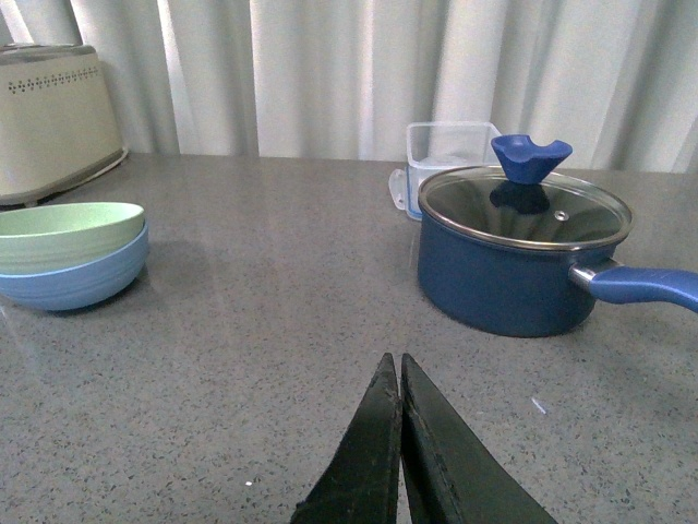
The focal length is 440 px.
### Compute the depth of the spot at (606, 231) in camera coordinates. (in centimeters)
32

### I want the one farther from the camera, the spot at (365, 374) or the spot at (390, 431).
spot at (365, 374)

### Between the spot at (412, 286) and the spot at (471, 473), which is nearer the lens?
spot at (471, 473)

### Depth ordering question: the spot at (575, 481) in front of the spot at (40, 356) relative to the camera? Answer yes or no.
Yes.

